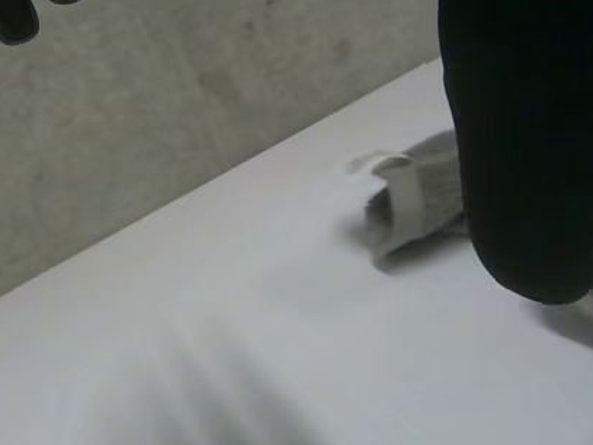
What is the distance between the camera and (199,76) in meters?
0.680

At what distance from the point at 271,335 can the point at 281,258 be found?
98 millimetres

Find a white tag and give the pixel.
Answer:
(397,202)

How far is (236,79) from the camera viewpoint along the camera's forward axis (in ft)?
2.304

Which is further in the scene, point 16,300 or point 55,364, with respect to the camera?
point 16,300

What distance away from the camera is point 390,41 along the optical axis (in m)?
0.795

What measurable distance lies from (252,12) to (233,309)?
16.54 inches

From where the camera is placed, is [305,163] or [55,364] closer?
[55,364]

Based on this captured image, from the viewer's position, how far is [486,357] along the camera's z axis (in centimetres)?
30.1

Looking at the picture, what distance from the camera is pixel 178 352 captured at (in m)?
0.404

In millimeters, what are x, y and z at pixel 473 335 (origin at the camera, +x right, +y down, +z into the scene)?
(93, 59, 317)

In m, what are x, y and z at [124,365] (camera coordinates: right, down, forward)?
(-0.125, 0.104, 0.413)

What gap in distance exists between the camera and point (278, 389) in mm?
335

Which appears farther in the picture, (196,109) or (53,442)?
(196,109)

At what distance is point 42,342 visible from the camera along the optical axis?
492 mm

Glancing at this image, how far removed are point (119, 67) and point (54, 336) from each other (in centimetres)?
31.3

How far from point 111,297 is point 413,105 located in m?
0.408

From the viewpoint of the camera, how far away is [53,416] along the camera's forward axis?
1.276ft
